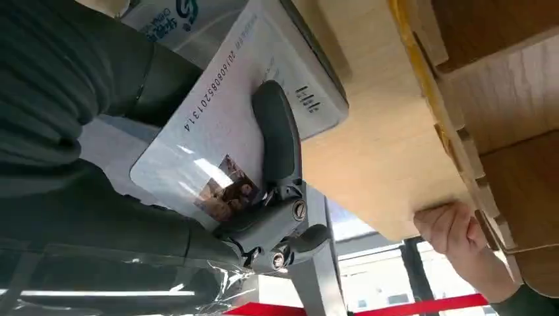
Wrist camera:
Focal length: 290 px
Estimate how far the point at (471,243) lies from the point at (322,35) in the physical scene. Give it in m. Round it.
approx. 0.38 metres
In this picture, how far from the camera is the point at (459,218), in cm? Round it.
approx. 39 centimetres
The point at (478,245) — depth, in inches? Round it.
approx. 16 inches
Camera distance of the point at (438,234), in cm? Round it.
approx. 40 centimetres
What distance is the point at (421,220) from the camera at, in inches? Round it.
approx. 17 inches
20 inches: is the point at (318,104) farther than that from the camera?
nope
